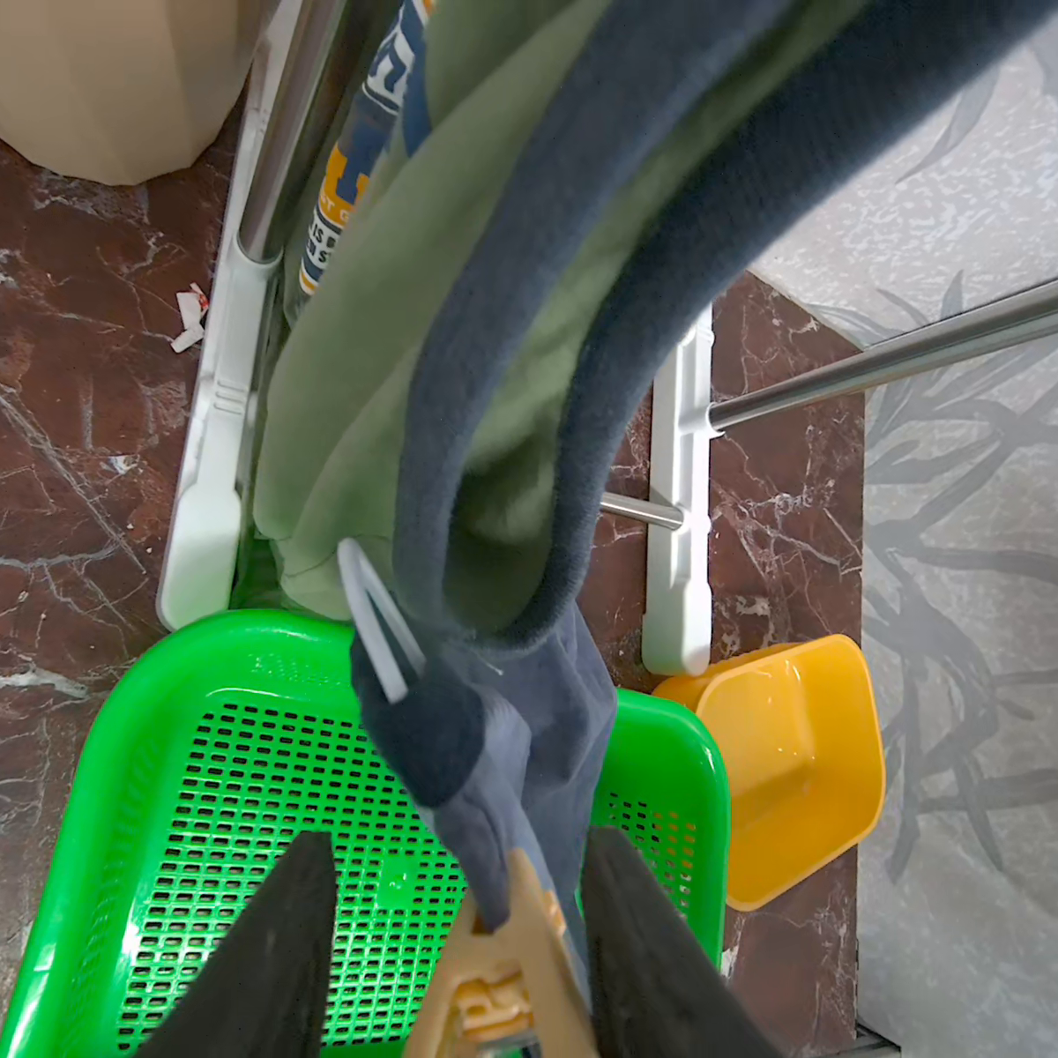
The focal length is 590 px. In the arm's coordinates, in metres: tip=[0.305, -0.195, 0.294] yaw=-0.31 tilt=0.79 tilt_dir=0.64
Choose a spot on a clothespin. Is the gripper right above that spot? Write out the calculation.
Clothespin: at (500, 971)
Spot straight below the gripper: (458, 862)
Offset right in the picture ≈ 0.003 m
Offset up in the picture ≈ -0.013 m
Picture right, in the arm's axes = (cos(yaw), sin(yaw)) = (cos(-0.31), sin(-0.31)) = (0.952, -0.305)
Picture up, in the arm's axes = (-sin(yaw), cos(yaw)) = (0.305, 0.952)
Move = offset right × picture right + offset up × picture up = 0.003 × (0.952, -0.305) + (-0.013) × (0.305, 0.952) = (-0.001, -0.013) m
New position = tip + move = (0.305, -0.195) + (-0.001, -0.013) = (0.304, -0.208) m
Distance to move = √((-0.001)² + (-0.013)²) = 0.013 m
Lined up (within 0.02 m)? 0.013 < 0.02, so yes
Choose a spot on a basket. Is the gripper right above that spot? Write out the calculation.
Basket: at (110, 733)
Spot straight below the gripper: (458, 862)
Offset right in the picture ≈ -0.046 m
Offset up in the picture ≈ -0.003 m
Picture right, in the arm's axes = (cos(yaw), sin(yaw)) = (cos(-0.31), sin(-0.31)) = (0.952, -0.305)
Picture up, in the arm's axes = (-sin(yaw), cos(yaw)) = (0.305, 0.952)
Move = offset right × picture right + offset up × picture up = -0.046 × (0.952, -0.305) + (-0.003) × (0.305, 0.952) = (-0.045, 0.011) m
New position = tip + move = (0.305, -0.195) + (-0.045, 0.011) = (0.260, -0.184) m
Distance to move = √((-0.045)² + 0.011²) = 0.046 m
Lined up (within 0.02 m)? 0.046 ≥ 0.02, so no
